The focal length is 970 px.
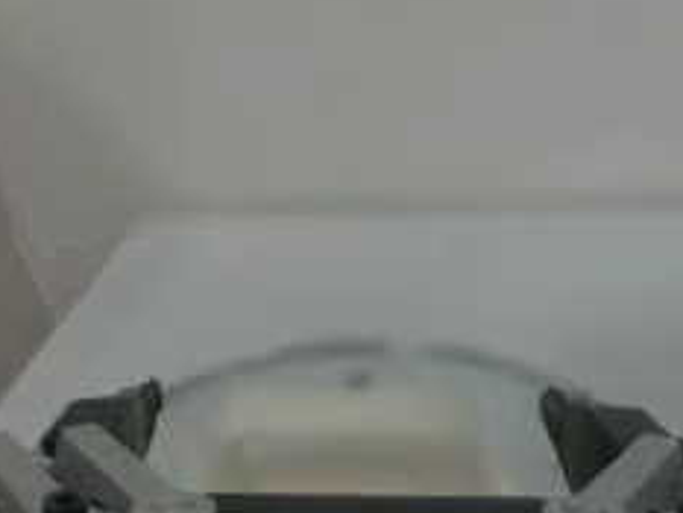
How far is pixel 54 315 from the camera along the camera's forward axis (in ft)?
2.609

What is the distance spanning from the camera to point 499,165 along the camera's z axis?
2.216 feet

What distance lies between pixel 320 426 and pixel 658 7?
39.2 centimetres

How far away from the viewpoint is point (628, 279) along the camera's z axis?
578 millimetres

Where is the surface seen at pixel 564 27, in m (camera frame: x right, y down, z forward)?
(0.147, -0.151, 0.629)

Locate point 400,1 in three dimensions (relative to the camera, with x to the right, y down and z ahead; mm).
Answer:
(39, -172, 639)

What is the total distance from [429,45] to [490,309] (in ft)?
0.641

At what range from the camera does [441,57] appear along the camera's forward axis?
65.1cm

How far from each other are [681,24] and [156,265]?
378mm

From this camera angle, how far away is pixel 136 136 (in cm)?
71.5

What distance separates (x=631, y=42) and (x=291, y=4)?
0.750 feet

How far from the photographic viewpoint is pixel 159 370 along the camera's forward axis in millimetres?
536

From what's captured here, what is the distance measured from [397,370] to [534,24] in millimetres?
263

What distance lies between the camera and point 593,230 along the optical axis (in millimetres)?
637

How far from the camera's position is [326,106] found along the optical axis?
0.680 m

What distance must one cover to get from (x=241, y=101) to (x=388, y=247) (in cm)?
15.6

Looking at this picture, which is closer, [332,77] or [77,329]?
[77,329]

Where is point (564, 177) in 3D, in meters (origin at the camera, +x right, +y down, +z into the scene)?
(0.154, -0.056, 0.671)

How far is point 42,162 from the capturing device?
738mm
